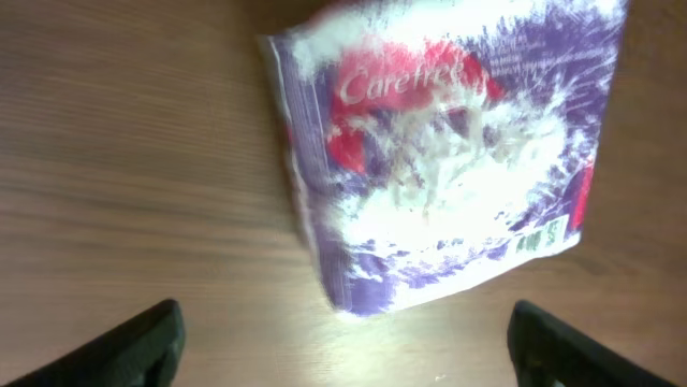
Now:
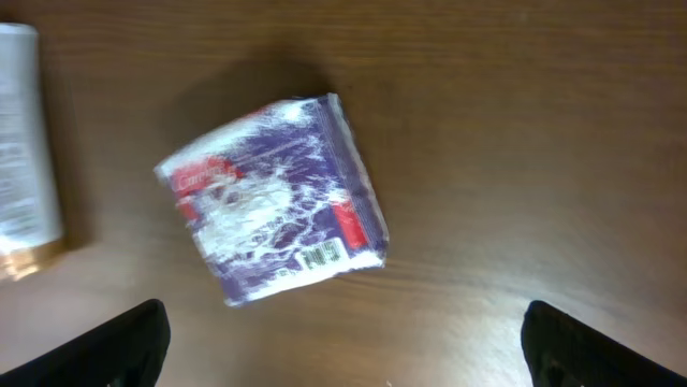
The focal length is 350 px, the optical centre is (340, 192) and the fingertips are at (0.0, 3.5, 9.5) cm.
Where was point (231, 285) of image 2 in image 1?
[376, 289]
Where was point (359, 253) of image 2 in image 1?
[572, 235]
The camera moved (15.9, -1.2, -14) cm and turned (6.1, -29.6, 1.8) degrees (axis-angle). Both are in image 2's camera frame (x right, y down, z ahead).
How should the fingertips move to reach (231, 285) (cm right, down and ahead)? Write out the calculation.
Same point in image 1: (376, 289)
Lens distortion: small
With the camera's turn undone = (376, 289) rotated by (-6.1, 29.6, -1.8) degrees = (601, 354)
Disparity in x = 601 - 231 = 370 px
Pixels from centre = 601 - 340 = 261 px
Depth = (focal length * move right - pixels from centre * move ahead) / disparity = (350 * 15.9 - 261 * (-14)) / 370 = (5565 - (-3654)) / 370 = 9219 / 370 = 24.9 cm
Right of the camera = (x - centre x) * depth / focal length = (231 - 340) * 24.9 / 350 = -7.8 cm
Down from the camera = (y - centre y) * depth / focal length = (285 - 192) * 24.9 / 350 = 6.6 cm
From the fingertips = (right, down, depth) - fingertips = (-7.8, 6.6, 24.9) - (0.0, 3.5, 9.5) = (-7.8, 3.1, 15.4) cm
Would closing now pinch that exact spot? no
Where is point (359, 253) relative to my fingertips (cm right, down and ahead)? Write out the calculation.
Same point in image 1: (572, 235)
Lens distortion: small
With the camera's turn undone = (572, 235) rotated by (-6.1, 29.6, -1.8) degrees = (1054, 311)
Disparity in x = 1054 - 359 = 695 px
Pixels from centre = 1054 - 340 = 714 px
Depth = (focal length * move right - pixels from centre * move ahead) / disparity = (350 * 15.9 - 714 * (-14)) / 695 = (5565 - (-9996)) / 695 = 15561 / 695 = 22.4 cm
Right of the camera = (x - centre x) * depth / focal length = (359 - 340) * 22.4 / 350 = 1.2 cm
Down from the camera = (y - centre y) * depth / focal length = (253 - 192) * 22.4 / 350 = 3.9 cm
From the fingertips = (right, down, depth) - fingertips = (1.2, 3.9, 22.4) - (0.0, 3.5, 9.5) = (1.2, 0.4, 12.9) cm
Would closing now pinch that exact spot? no
